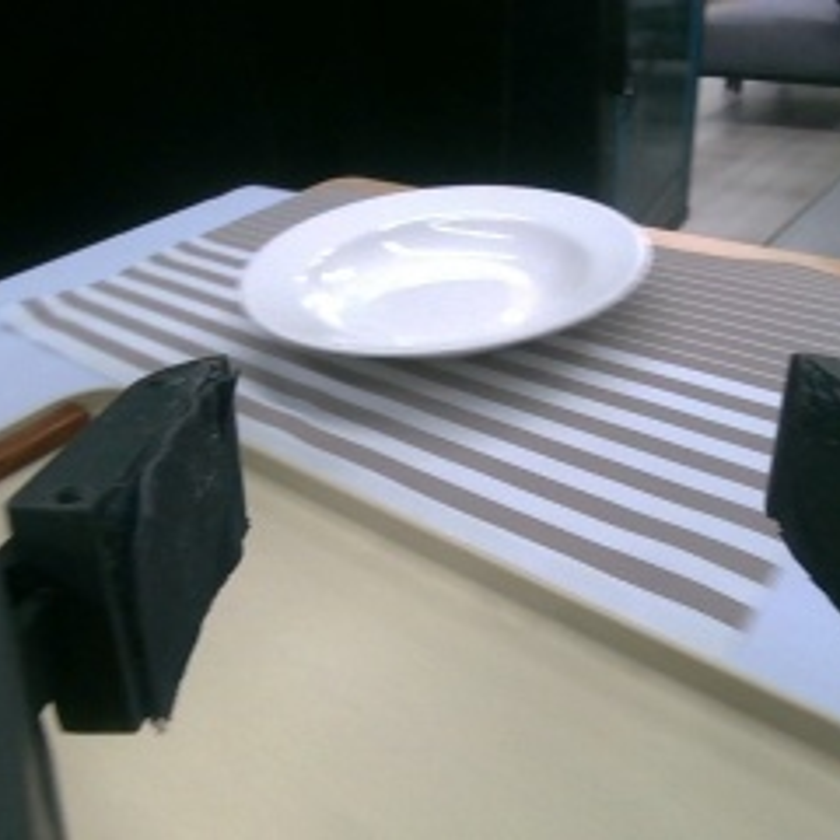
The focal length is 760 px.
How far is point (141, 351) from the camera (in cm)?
41.5
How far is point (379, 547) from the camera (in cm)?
27.0
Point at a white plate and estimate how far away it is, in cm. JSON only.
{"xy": [453, 271], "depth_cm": 45.0}
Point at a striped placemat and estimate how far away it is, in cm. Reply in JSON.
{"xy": [572, 446], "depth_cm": 31.5}
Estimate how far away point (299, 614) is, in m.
0.25
